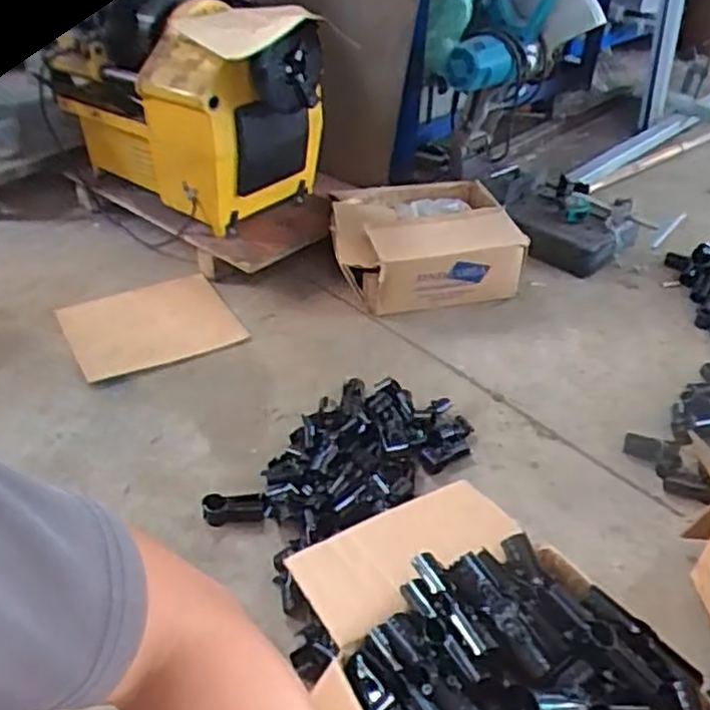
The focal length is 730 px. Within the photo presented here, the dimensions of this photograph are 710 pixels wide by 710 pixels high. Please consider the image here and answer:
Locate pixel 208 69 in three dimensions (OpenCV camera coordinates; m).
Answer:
(-0.292, -0.566, 1.447)

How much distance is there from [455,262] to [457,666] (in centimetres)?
86.5

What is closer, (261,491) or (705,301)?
(261,491)

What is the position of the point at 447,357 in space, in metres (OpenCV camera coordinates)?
(0.170, 0.005, 1.344)

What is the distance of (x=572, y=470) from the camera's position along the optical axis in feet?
3.774

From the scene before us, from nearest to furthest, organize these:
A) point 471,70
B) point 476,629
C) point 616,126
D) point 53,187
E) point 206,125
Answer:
point 476,629 < point 206,125 < point 471,70 < point 53,187 < point 616,126

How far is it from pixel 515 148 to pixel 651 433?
122.5 cm

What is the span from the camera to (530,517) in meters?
1.064

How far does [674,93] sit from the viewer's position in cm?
215.1

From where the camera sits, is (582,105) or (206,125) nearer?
(206,125)

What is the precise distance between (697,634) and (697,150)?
167.4 centimetres

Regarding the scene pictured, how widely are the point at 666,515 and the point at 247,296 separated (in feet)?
2.976

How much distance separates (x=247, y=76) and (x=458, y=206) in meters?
0.497

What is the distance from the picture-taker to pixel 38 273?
1.732 m

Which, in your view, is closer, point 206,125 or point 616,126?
point 206,125

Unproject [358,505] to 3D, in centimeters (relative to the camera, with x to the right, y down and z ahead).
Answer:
(0.5, 20.8, 101.1)

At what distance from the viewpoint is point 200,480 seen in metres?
1.103

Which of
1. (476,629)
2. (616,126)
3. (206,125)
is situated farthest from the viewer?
(616,126)

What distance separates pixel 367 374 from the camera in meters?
1.284

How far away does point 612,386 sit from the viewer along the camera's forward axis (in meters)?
1.311

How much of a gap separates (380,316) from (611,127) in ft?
3.969

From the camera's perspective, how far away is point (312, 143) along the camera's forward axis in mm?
1630

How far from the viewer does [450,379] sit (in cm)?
129.0
